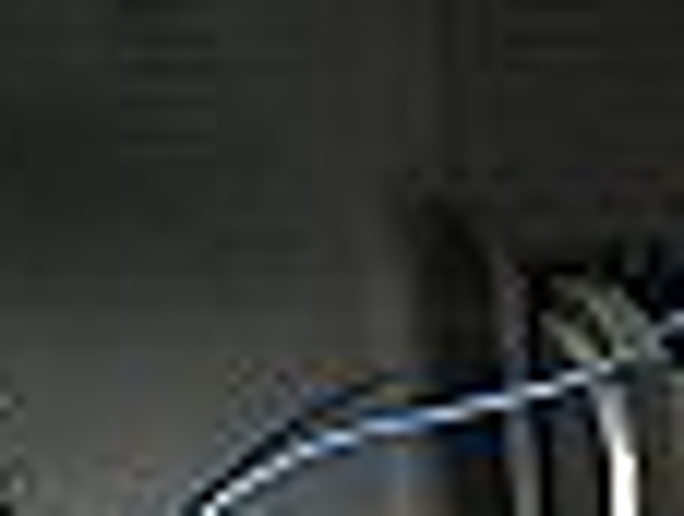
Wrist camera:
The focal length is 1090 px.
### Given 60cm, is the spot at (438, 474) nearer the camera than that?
Yes

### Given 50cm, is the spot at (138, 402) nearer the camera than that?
Yes

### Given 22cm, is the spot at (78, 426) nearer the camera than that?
No

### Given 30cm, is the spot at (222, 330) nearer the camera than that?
No

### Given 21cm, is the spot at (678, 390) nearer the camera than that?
No

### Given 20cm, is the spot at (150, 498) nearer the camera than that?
No

